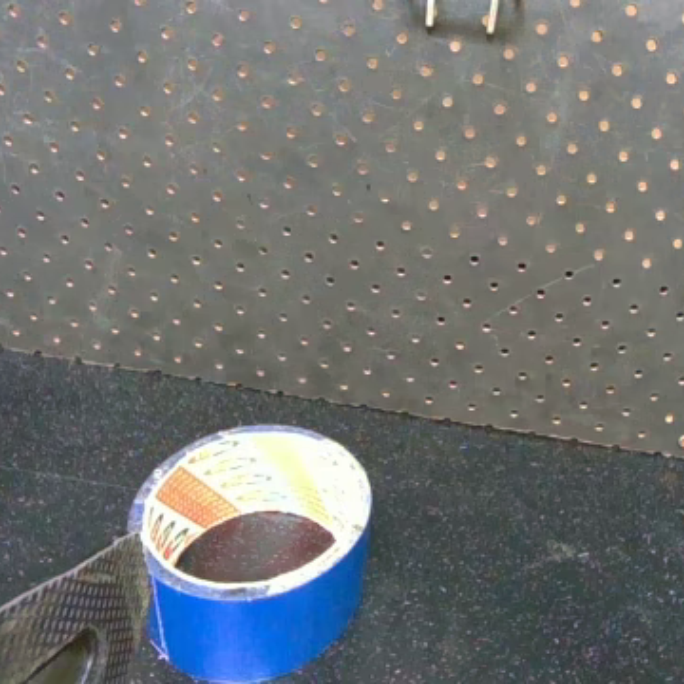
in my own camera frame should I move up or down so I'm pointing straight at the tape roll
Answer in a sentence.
Head down to aim at the tape roll.
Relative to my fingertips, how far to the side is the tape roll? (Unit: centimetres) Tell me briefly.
Best guess: 6.9 cm left.
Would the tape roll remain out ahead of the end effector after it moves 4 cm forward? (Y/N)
Y
